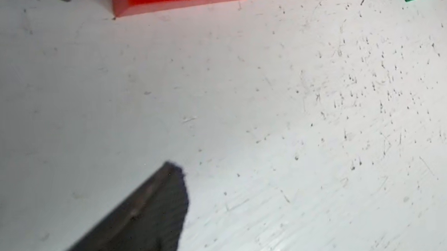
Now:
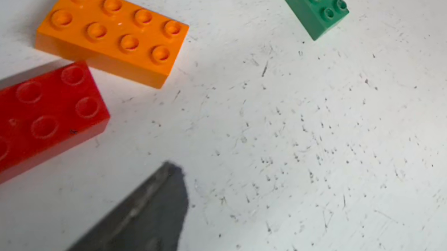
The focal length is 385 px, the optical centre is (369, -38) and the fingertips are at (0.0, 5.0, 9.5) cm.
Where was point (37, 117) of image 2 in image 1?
out of view
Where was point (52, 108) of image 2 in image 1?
out of view
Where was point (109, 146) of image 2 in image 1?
[247, 13]
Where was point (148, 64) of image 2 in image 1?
out of view
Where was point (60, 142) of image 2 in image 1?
out of view
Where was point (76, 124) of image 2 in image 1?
out of view
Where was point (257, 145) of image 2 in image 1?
[348, 62]
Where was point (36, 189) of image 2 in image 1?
[195, 25]
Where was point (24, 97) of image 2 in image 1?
out of view
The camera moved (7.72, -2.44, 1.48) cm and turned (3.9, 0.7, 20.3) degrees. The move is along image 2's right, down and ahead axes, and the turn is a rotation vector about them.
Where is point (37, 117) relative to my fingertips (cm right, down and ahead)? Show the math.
In image 1: out of view, so can't triangulate
Depth by eye ≈ 16.8 cm
Right of the camera ≈ -14.5 cm
Down from the camera ≈ 6.4 cm
From the fingertips = (right, down, depth) - fingertips = (-14.5, 6.4, 16.8) - (0.0, 5.0, 9.5) = (-14.5, 1.4, 7.3) cm
Between the fingers? no
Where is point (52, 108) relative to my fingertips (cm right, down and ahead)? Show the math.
In image 1: out of view, so can't triangulate
Depth by eye ≈ 17.3 cm
Right of the camera ≈ -14.3 cm
Down from the camera ≈ 6.2 cm
From the fingertips = (right, down, depth) - fingertips = (-14.3, 6.2, 17.3) - (0.0, 5.0, 9.5) = (-14.3, 1.2, 7.8) cm
Between the fingers? no
